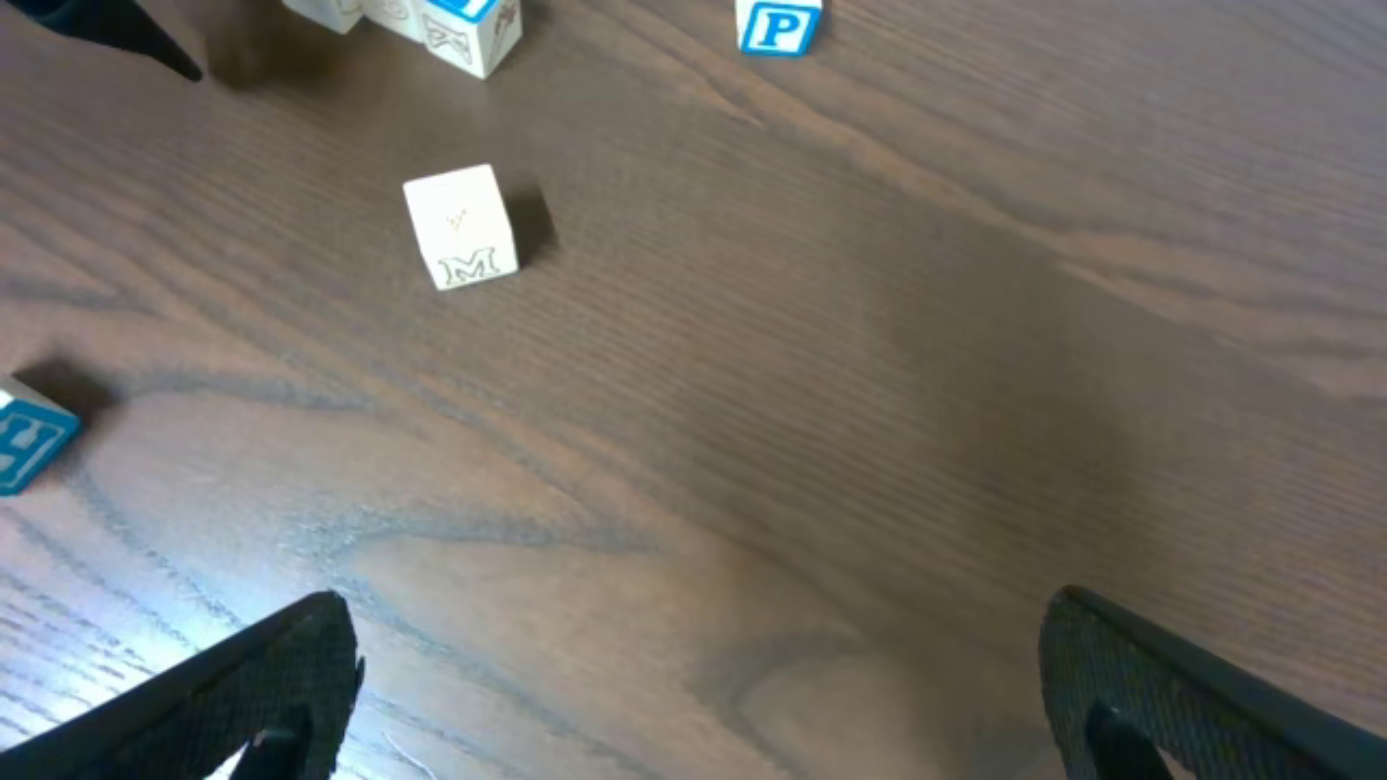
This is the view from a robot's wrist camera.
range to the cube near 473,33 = 265 millimeters.
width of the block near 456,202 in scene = 30 millimeters.
